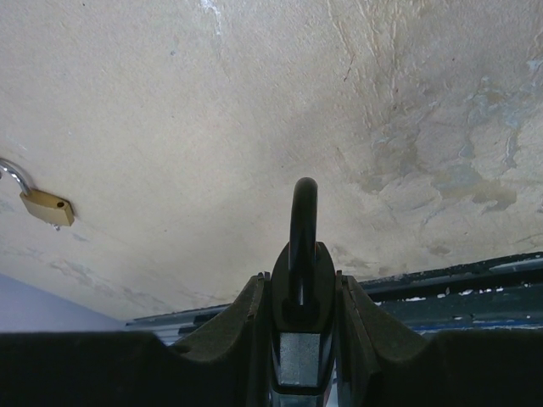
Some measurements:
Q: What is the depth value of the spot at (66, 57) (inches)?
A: Approximately 7.7 in
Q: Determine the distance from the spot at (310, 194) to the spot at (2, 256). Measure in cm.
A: Approximately 57.7 cm
